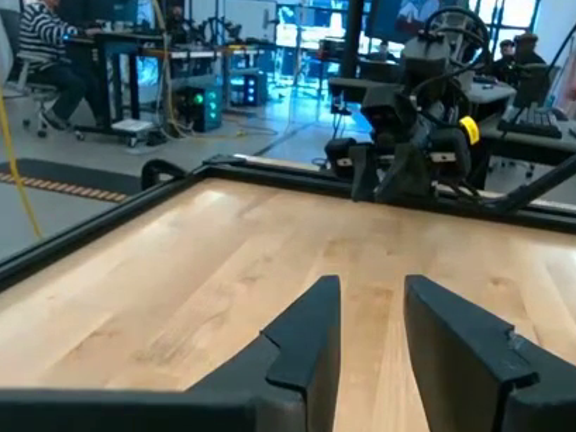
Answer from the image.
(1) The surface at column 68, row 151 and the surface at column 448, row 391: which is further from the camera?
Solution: It would be the surface at column 68, row 151.
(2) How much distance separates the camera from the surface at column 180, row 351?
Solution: About 36.7 centimetres from the camera.
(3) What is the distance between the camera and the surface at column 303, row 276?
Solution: The depth is 50.0 centimetres.
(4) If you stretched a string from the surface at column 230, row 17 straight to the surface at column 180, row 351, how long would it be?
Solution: It comes to 511.9 centimetres.
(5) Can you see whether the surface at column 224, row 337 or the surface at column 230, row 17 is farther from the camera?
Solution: The surface at column 230, row 17 is farther.
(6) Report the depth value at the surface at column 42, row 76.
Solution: 422.3 centimetres from the camera.
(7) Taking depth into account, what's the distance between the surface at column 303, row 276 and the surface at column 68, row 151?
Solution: 390.5 centimetres or so.
